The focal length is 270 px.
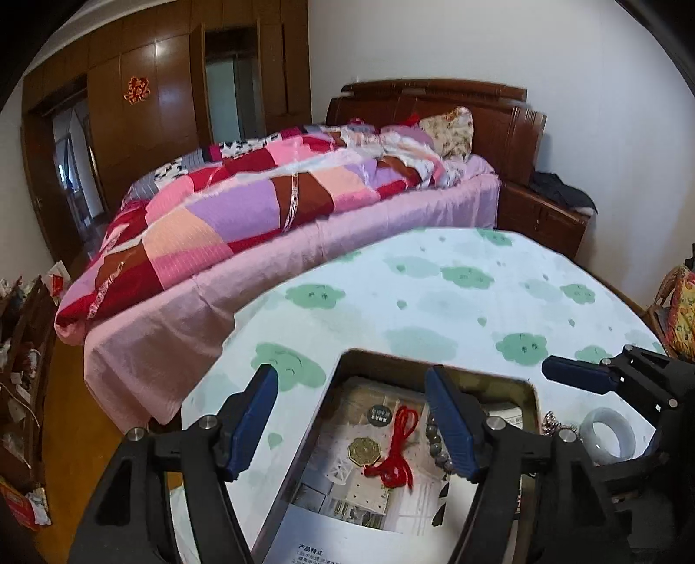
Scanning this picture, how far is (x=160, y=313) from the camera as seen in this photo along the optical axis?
52.5 centimetres

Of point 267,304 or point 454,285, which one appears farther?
point 454,285

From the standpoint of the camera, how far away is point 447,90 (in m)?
1.319

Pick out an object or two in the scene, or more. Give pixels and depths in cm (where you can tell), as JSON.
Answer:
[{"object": "shallow metal tin", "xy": [391, 369], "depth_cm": 19.2}, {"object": "red cord", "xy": [398, 451]}, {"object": "patchwork quilt", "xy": [243, 208], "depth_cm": 65.7}, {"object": "grey-green bead bracelet", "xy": [437, 438]}, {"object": "wooden nightstand", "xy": [543, 217], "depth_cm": 107.4}, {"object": "gold pendant", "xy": [364, 451], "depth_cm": 16.6}]

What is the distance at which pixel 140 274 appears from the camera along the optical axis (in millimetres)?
511

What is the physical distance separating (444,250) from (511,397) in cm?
23.7

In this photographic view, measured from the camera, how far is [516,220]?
1.219m

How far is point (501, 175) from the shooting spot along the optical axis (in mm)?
1256

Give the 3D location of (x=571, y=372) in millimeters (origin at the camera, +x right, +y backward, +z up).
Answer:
(142, -123, -47)

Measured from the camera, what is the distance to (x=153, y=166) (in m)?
1.985

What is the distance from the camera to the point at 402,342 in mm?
248

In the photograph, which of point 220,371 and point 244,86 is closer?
point 220,371

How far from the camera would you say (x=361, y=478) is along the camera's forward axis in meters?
0.151

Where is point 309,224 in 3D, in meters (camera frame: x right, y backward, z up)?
(-0.123, -0.768, 0.221)

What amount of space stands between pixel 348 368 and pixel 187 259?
1.876 ft

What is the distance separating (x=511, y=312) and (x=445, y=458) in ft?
0.624

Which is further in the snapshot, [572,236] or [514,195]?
[514,195]

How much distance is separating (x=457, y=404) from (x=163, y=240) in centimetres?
72.9
